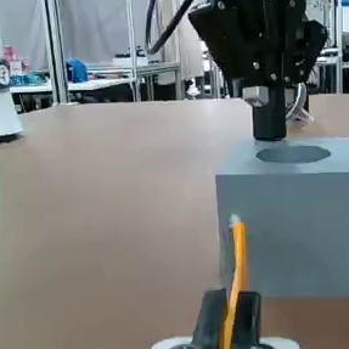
[INFO] viewer distance to the brush at 237,272: 16.6cm
[INFO] the block at 296,215 observed depth: 26.4cm
[INFO] camera depth of the point at 195,163: 65.5cm
[INFO] sensor-to-point at 232,128 distance: 92.1cm
[INFO] viewer distance to the point at 42,189: 58.7cm
[INFO] depth reading for the point at 266,285: 28.2cm
[INFO] range offset the point at 254,20 behind the point at 260,237: 4.6cm
